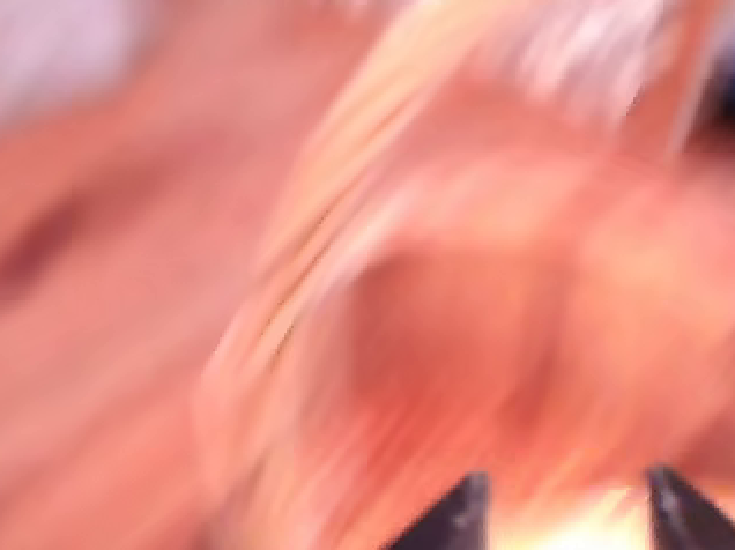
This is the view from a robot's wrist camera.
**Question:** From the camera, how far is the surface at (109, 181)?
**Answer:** I'd say 504 mm.

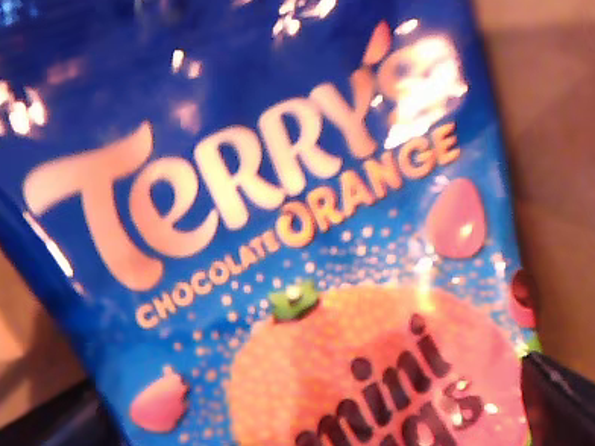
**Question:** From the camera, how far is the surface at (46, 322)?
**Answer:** I'd say 139 mm.

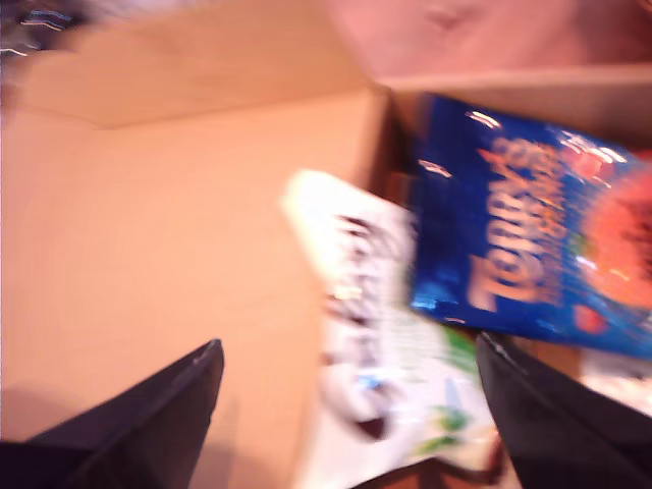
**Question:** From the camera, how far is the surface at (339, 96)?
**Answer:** I'd say 245 mm.

